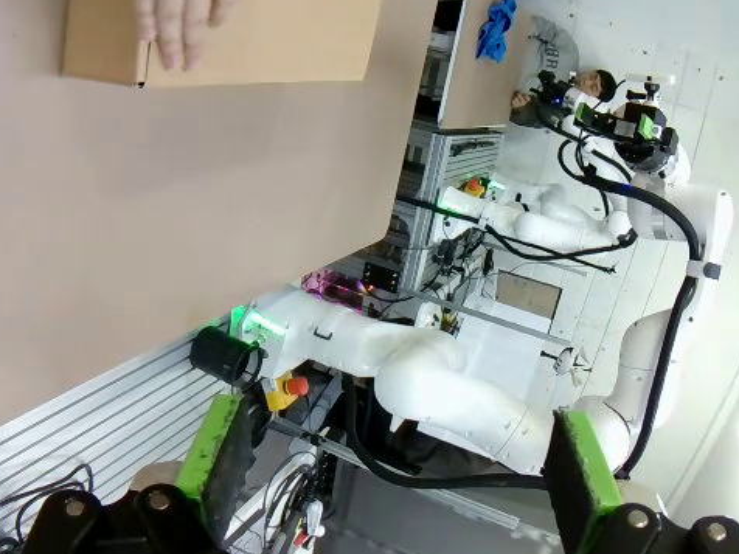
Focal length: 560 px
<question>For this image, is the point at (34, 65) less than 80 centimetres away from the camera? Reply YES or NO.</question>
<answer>YES</answer>
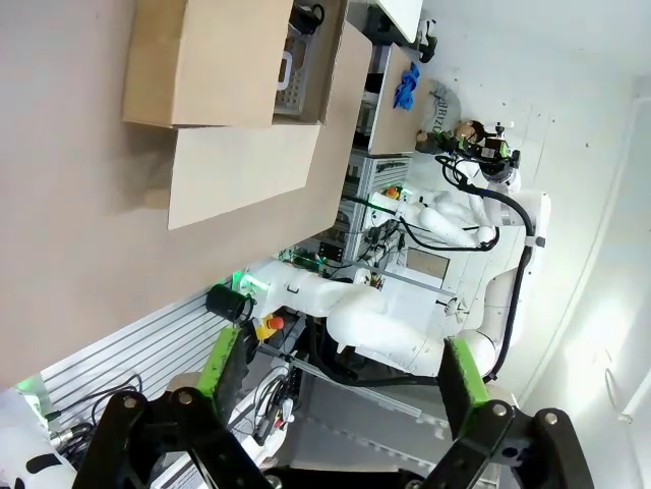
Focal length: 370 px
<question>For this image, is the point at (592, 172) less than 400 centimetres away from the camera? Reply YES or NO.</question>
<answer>YES</answer>
